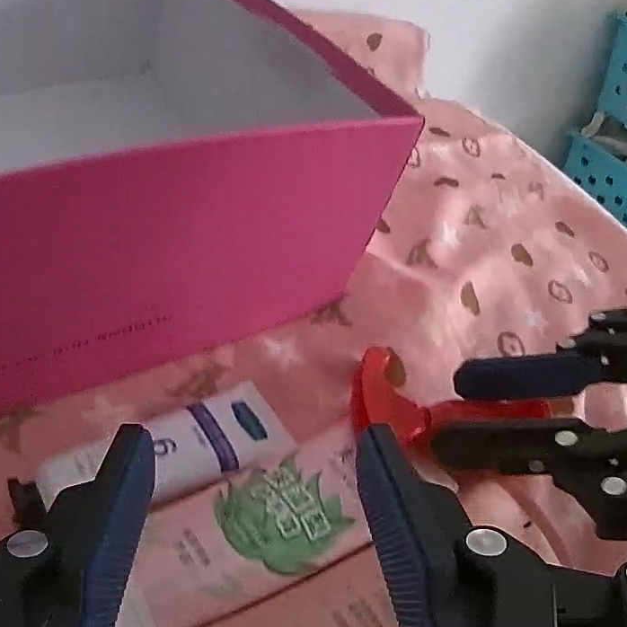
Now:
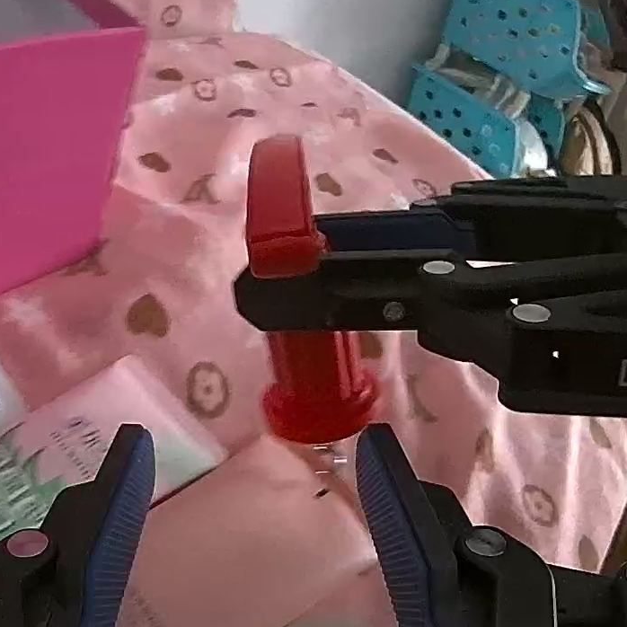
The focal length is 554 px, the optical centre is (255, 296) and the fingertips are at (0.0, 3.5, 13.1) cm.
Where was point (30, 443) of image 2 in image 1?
[308, 467]
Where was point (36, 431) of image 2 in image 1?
[311, 457]
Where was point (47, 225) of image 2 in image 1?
[313, 279]
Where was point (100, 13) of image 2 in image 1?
[375, 98]
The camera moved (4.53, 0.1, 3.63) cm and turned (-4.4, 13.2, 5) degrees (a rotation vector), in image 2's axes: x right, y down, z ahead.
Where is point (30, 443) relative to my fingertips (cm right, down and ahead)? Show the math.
Match in image 1: (308, 467)
Lens distortion: too large to triangulate
Estimated depth ~ 14.6 cm
Right of the camera ~ -6.5 cm
Down from the camera ~ 4.2 cm
From the fingertips = (right, down, depth) - fingertips = (-6.5, 4.2, 14.6) - (0.0, 3.5, 13.1) = (-6.5, 0.7, 1.5) cm
Between the fingers? no
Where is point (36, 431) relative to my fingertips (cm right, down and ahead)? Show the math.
Match in image 1: (311, 457)
Lens distortion: too large to triangulate
Estimated depth ~ 15.1 cm
Right of the camera ~ -6.5 cm
Down from the camera ~ 4.0 cm
From the fingertips = (right, down, depth) - fingertips = (-6.5, 4.0, 15.1) - (0.0, 3.5, 13.1) = (-6.5, 0.5, 2.0) cm
Between the fingers? no
